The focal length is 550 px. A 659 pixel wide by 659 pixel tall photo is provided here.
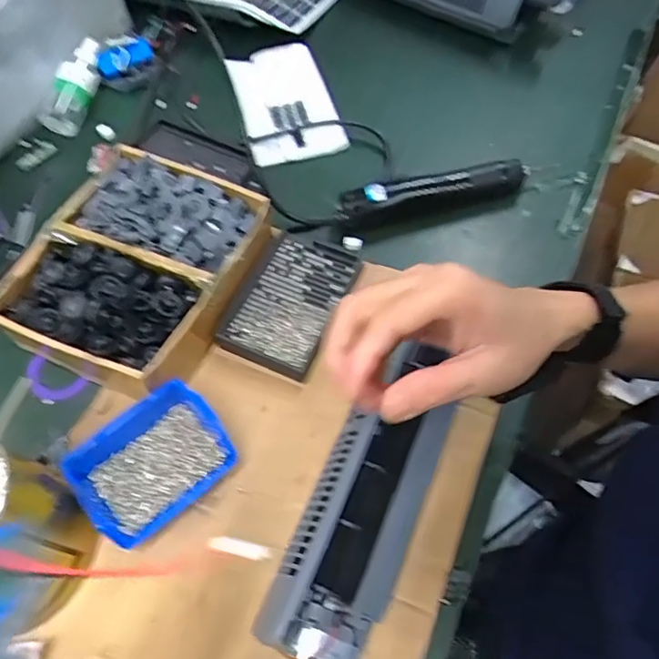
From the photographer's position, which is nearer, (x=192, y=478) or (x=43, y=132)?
(x=192, y=478)

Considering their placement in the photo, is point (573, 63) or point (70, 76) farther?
point (573, 63)

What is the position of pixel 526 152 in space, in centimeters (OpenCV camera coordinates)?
(38.8, -34.9, 109.0)

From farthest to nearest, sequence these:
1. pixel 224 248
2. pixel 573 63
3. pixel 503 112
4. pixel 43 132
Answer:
pixel 503 112 → pixel 573 63 → pixel 43 132 → pixel 224 248

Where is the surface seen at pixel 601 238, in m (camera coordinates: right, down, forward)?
(0.493, -0.166, 1.003)

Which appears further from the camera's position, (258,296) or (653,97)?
(653,97)

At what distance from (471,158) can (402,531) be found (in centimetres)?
85.6

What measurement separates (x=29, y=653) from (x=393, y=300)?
0.353m

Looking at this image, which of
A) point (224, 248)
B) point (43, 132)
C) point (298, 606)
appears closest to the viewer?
point (298, 606)

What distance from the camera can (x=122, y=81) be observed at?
2.287 ft

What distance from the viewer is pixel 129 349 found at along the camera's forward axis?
445 mm

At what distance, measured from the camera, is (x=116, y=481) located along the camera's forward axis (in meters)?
0.440

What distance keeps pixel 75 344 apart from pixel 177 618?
22.2 centimetres

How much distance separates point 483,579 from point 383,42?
780 millimetres

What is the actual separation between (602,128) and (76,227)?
3.243ft

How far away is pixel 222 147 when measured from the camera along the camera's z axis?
629mm

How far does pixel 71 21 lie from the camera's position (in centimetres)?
66.2

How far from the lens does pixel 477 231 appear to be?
23.62 inches

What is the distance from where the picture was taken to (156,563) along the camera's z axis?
0.416 metres

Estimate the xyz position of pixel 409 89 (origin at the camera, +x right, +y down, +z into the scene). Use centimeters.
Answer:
(13.3, -40.2, 92.7)

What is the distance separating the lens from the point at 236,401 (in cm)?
49.4

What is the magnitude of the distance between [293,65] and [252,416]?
19.05 inches

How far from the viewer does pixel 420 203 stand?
0.582 m
